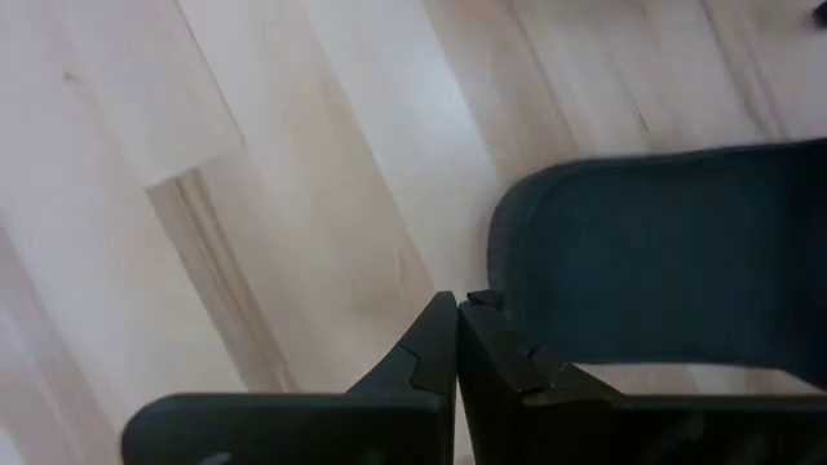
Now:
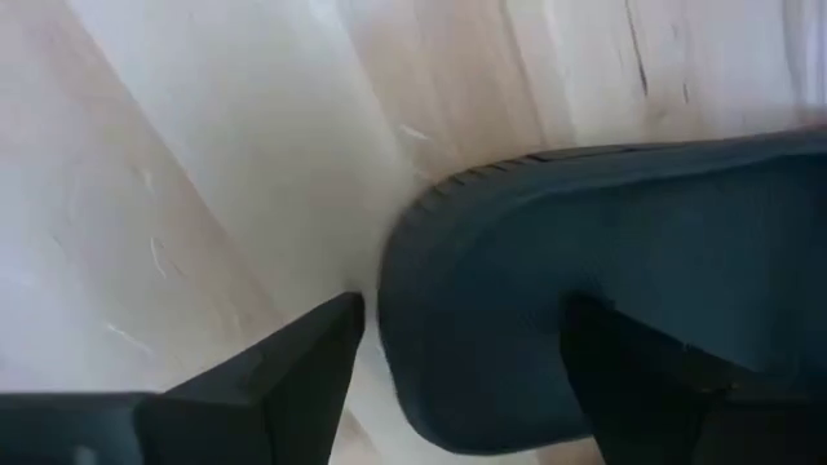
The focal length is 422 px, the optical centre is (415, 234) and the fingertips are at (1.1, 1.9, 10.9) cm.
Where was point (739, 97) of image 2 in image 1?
[713, 131]
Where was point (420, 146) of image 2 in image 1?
[502, 160]
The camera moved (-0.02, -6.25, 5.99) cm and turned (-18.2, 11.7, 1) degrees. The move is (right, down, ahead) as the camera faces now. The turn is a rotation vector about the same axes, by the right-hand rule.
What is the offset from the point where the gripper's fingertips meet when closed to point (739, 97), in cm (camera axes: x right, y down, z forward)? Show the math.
Match in image 1: (713, 131)
Lens distortion: small
With the camera's turn undone = (713, 131) rotated by (18.2, -11.7, -1) degrees = (625, -11)
Parallax in x = 625 - 739 = -114 px
Pixels from centre = 625 - 415 = 210 px
Depth = (focal length * move right - pixels from centre * move ahead) / parallax = (422 * (-0.02) - 210 * 5.99) / (-114) = (-8.44 - 1257.9) / (-114) = -1266.34 / (-114) = 11.1 cm
Right of the camera ~ 8.7 cm
Down from the camera ~ -3.6 cm
Offset = (right, down, depth) - fingertips = (8.7, -3.6, 11.1) - (1.1, 1.9, 10.9) = (7.6, -5.5, 0.2) cm
Between the fingers? no
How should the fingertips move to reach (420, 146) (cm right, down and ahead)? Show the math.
Match in image 1: (502, 160)
Lens distortion: small
With the camera's turn undone = (502, 160) rotated by (18.2, -11.7, -1) degrees = (416, 10)
Parallax in y = 10 - 146 = -136 px
Pixels from centre = 10 - 234 = -224 px
Depth = (focal length * move down - pixels from centre * move ahead) / parallax = (422 * (-6.25) - (-224) * 5.99) / (-136) = (-2637.5 - (-1341.76)) / (-136) = -1295.74 / (-136) = 9.5 cm
Right of the camera = (x - centre x) * depth / focal length = (420 - 415) * 9.5 / 422 = 0.1 cm
Down from the camera = (y - centre y) * depth / focal length = (146 - 234) * 9.5 / 422 = -2.0 cm
Offset = (right, down, depth) - fingertips = (0.1, -2.0, 9.5) - (1.1, 1.9, 10.9) = (-1.0, -3.9, -1.4) cm
Between the fingers? no
